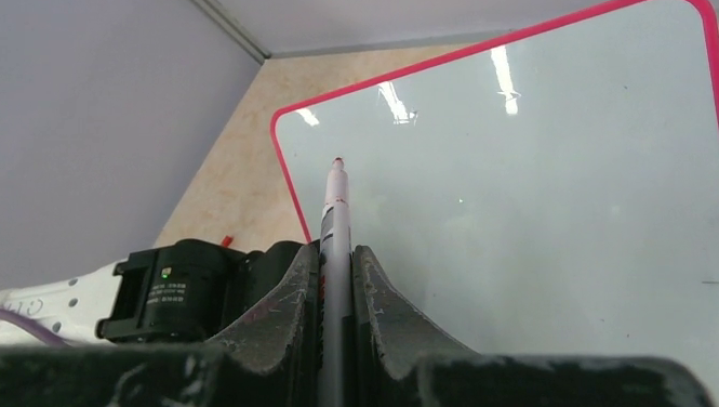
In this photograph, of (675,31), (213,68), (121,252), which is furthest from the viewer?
(213,68)

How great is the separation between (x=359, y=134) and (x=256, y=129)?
22.99 inches

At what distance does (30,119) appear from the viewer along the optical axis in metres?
0.818

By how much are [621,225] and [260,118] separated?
0.764m

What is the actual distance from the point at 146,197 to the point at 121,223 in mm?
72

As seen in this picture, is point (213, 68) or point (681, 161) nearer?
point (681, 161)

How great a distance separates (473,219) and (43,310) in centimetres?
32.6

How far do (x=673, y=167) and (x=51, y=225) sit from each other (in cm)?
97.4

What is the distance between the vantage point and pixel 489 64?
31.5 centimetres

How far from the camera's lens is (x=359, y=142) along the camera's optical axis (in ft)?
1.289

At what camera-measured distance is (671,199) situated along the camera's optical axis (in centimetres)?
28.2

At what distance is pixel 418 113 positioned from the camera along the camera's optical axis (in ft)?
1.165

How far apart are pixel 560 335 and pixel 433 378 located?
0.349m

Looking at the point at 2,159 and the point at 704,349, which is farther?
the point at 2,159

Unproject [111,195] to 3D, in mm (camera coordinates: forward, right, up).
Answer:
(937, -502, 17)

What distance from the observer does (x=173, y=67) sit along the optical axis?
97.6cm

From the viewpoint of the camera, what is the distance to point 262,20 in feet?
3.194

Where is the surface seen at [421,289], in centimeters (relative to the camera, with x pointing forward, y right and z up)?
(38.4, 5.0, -7.0)

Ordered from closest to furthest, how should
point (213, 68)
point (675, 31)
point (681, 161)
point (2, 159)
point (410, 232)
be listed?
1. point (675, 31)
2. point (681, 161)
3. point (410, 232)
4. point (2, 159)
5. point (213, 68)

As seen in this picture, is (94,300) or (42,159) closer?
(94,300)

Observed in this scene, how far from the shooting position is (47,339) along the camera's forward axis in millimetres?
322

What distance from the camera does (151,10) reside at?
926mm

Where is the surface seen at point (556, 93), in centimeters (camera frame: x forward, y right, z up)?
(29.7, 12.6, 7.0)
